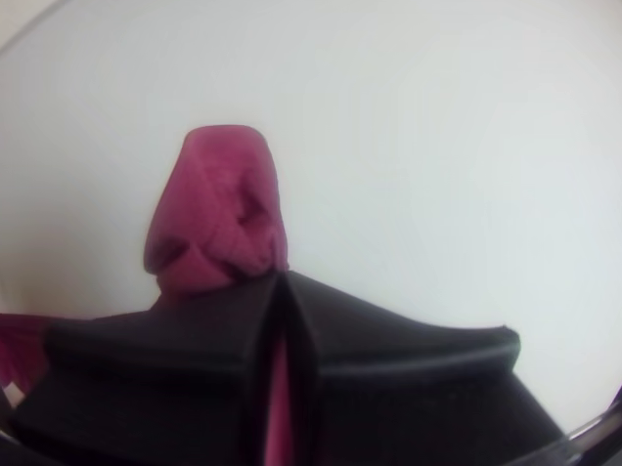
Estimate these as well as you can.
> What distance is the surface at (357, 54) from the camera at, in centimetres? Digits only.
46.1
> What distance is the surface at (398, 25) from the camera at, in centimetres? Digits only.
44.2
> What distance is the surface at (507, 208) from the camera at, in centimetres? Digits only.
47.4
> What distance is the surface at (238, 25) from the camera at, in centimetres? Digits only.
47.4
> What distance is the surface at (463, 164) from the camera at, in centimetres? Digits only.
47.2
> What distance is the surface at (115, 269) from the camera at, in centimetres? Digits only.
59.3
